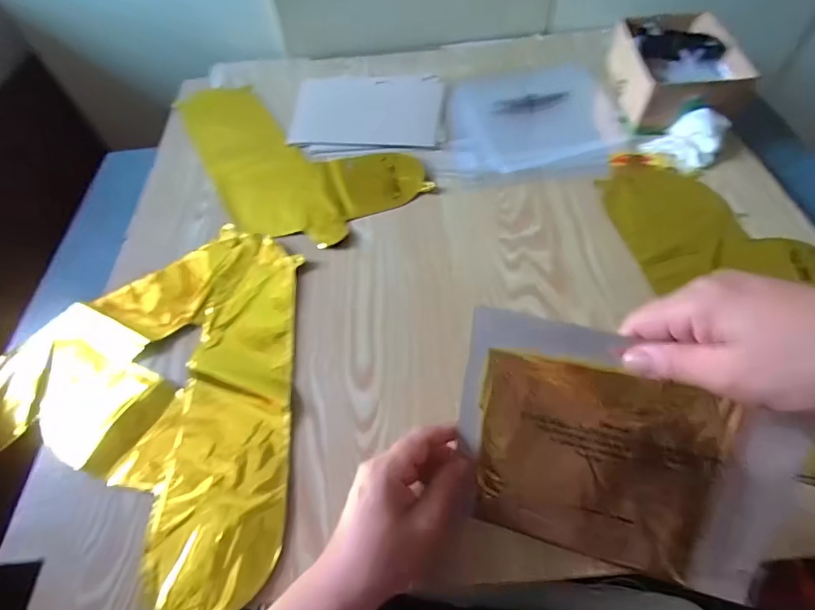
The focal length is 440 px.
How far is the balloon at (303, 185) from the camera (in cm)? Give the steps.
Edges: (179, 101), (414, 199)
Actual size ≈ 34.2 cm
Size in pixels = √((414 - 179)² + (199 - 101)²) = 255 px
Distance = focal length × actual size / size in pixels = 440 × 34.2 / 255 = 59.0 cm
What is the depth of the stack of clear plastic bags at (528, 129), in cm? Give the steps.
Edges: (447, 145), (630, 130)
Actual size ≈ 26.7 cm
Size in pixels = √((630 - 447)² + (145 - 130)²) = 184 px
Distance = focal length × actual size / size in pixels = 440 × 26.7 / 184 = 63.8 cm
